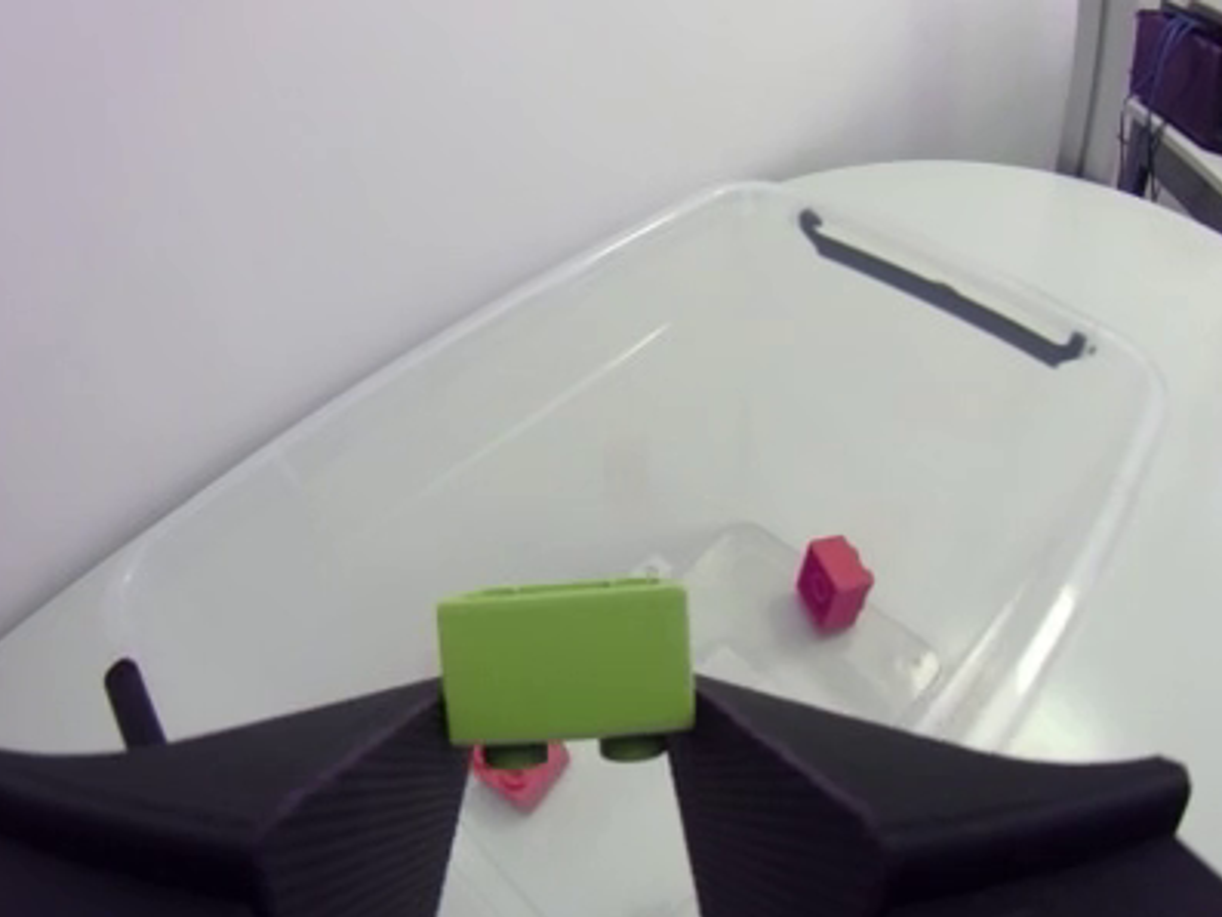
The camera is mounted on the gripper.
For my lab report, what is the width of the lime green brick near (567, 656) (inches)? Digits only.

0.8

What's the real length of the lime green brick near (567, 656), longest dimension (inches)? Digits only.

1.2

